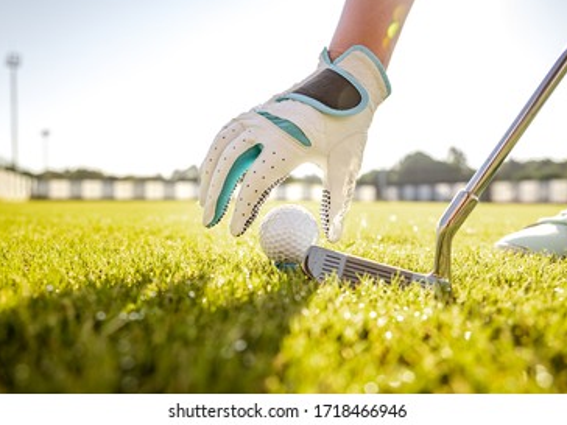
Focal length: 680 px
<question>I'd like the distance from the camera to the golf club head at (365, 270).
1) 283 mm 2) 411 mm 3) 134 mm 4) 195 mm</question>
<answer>2</answer>
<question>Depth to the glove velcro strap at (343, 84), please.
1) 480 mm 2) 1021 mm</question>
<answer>1</answer>
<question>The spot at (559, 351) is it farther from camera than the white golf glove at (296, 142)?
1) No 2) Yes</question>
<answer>1</answer>
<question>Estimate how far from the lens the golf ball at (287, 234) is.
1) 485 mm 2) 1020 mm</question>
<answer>1</answer>
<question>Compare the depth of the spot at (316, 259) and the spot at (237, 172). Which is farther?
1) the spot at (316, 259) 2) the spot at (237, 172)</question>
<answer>2</answer>
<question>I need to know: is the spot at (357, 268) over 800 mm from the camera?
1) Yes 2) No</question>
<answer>2</answer>
